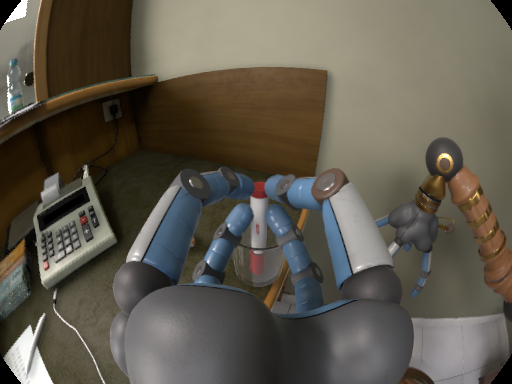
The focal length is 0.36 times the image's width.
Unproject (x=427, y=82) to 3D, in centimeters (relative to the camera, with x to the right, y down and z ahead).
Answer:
(38.6, -24.7, 22.5)

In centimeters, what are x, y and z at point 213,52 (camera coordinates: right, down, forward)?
(-12.0, -39.3, 40.1)

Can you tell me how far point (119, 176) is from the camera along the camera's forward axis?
1.673 ft

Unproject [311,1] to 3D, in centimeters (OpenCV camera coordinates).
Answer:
(12.8, -43.8, 24.0)

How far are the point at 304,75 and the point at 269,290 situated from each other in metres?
0.426

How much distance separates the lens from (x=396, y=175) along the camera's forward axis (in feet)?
1.213

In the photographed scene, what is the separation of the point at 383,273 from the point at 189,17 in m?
0.690

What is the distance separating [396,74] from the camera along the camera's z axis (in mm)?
258

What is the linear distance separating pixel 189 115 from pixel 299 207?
538 millimetres

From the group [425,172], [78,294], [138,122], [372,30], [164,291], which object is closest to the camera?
[164,291]

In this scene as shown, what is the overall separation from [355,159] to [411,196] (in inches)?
7.93

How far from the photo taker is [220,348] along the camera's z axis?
2.1cm

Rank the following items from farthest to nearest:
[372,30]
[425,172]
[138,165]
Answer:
[138,165] > [425,172] > [372,30]

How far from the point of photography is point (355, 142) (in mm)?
384

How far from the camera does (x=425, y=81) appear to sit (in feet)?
0.744

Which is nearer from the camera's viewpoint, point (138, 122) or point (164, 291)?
point (164, 291)

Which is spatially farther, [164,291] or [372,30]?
[372,30]

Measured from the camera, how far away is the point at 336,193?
0.275 ft

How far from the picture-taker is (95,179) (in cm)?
49.7

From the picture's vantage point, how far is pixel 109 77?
45.9 centimetres

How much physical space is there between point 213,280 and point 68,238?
0.334 metres

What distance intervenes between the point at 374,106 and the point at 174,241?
449mm
